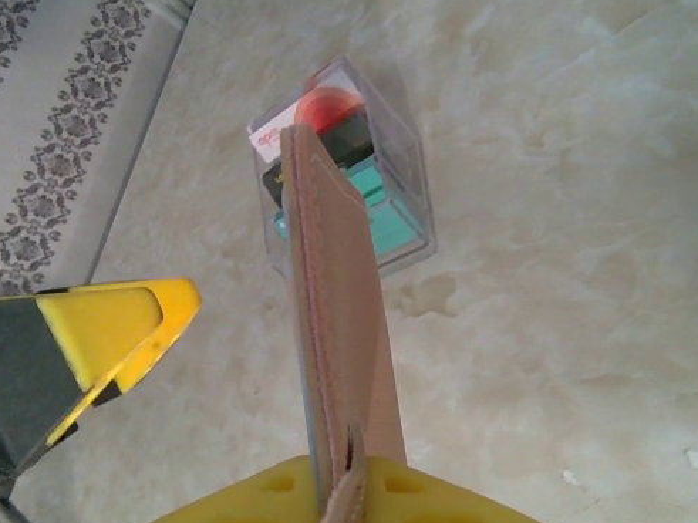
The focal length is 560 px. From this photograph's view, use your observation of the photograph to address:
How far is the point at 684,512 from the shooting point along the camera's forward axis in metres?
0.221

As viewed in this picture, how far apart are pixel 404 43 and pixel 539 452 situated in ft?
1.060

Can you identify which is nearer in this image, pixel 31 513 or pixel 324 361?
pixel 324 361

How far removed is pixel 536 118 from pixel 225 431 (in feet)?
1.009

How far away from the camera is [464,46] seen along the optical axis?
402 mm

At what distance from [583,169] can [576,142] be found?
0.060ft

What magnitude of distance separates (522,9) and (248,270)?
285 mm

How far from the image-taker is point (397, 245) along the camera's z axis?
35.4 cm

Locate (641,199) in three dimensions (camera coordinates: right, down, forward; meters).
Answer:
(0.143, -0.030, 0.278)

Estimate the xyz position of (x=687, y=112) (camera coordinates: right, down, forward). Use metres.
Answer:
(0.166, -0.073, 0.280)

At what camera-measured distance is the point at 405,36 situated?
449mm

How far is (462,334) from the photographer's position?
31.6 centimetres

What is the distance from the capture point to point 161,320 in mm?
204

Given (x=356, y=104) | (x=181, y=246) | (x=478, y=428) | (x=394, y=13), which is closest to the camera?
(x=478, y=428)

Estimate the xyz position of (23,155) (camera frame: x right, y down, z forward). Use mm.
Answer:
(-415, -135, 696)

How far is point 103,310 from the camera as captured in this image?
190 mm

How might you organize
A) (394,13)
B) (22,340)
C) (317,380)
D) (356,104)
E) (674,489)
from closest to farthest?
(317,380) → (22,340) → (674,489) → (356,104) → (394,13)

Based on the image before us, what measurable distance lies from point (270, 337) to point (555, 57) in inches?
10.65

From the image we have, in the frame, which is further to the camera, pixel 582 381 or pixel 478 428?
pixel 478 428

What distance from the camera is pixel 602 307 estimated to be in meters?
0.271

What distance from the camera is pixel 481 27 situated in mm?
397

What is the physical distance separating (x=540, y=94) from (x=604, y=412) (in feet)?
0.626

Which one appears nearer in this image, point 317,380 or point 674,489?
point 317,380
